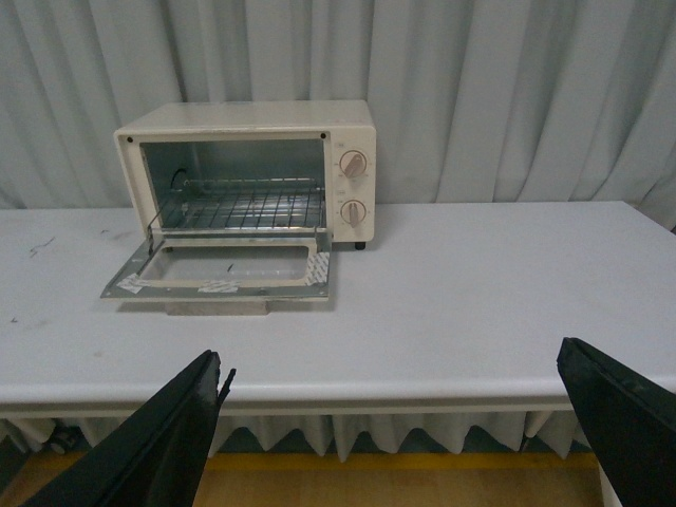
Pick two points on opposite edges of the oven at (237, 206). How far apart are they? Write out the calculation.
Physical size ≈ 35.3 cm
Edges: (135, 208), (374, 204)
Size in pixels = √((374 − 135)² + (208 − 204)²) = 239 px
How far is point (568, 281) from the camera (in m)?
0.61
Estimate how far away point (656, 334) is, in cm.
50.7
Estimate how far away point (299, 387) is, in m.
0.44
